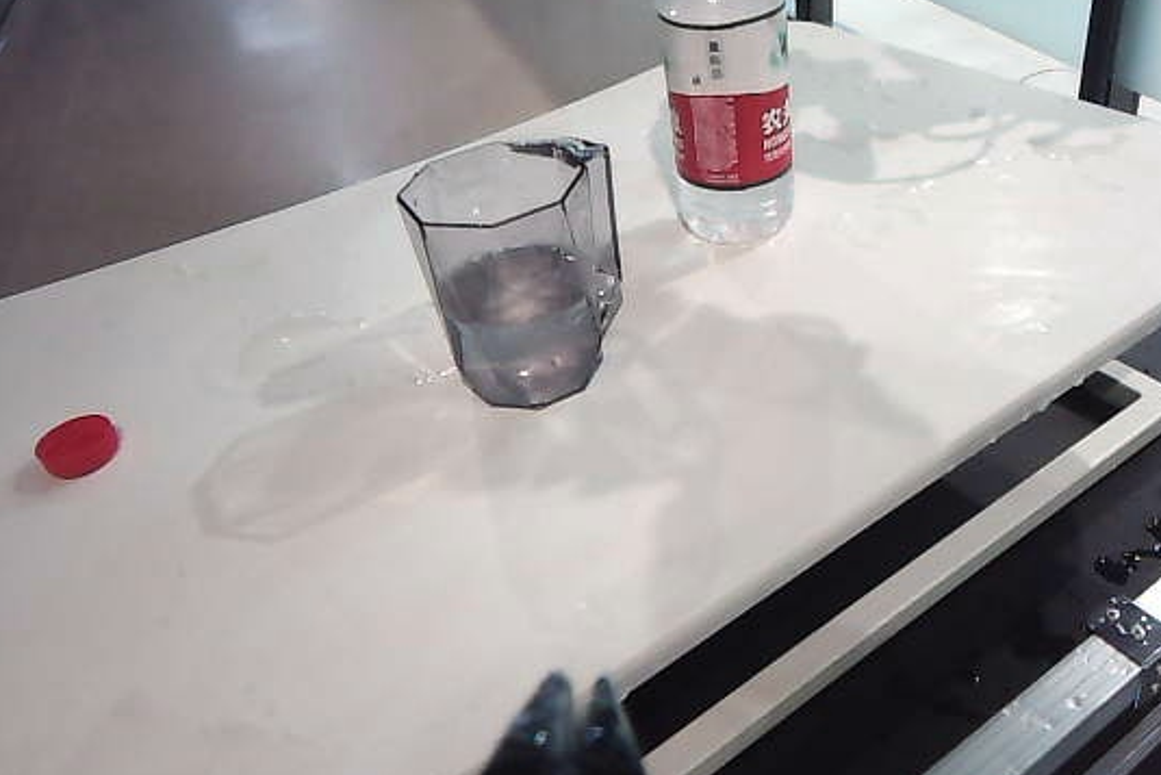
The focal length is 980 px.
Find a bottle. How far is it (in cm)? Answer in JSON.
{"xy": [721, 14], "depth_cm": 48.0}
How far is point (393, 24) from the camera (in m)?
3.008
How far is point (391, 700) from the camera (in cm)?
33.4
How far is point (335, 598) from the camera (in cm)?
37.3
